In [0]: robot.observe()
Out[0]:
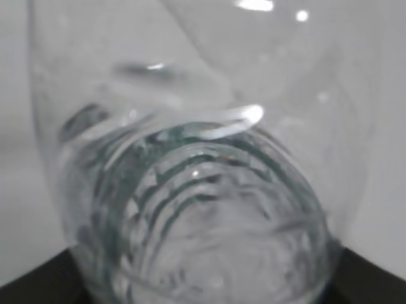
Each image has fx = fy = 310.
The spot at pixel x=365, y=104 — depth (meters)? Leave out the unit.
0.371

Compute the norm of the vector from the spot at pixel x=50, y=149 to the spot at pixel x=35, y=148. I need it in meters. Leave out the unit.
0.012

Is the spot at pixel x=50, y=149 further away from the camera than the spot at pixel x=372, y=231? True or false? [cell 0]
False

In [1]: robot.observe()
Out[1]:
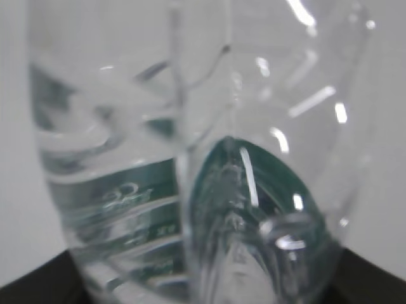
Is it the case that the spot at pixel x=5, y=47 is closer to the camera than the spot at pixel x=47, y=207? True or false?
True

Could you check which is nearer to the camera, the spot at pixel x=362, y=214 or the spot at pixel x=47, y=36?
spot at pixel x=362, y=214

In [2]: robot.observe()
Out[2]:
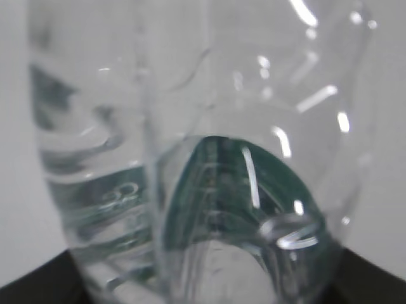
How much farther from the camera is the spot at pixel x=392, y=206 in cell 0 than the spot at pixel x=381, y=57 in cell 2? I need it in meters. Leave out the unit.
0.078

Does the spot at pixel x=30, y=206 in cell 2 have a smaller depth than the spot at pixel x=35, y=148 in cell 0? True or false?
False

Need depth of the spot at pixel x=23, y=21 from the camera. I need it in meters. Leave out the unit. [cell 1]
0.298

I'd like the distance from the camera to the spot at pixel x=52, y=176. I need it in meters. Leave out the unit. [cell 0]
0.268

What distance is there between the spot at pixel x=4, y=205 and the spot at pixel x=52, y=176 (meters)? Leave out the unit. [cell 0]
0.043

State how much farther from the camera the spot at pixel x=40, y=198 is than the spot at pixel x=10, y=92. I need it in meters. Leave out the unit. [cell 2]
0.048

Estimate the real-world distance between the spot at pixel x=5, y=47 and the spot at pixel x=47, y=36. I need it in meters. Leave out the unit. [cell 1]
0.049

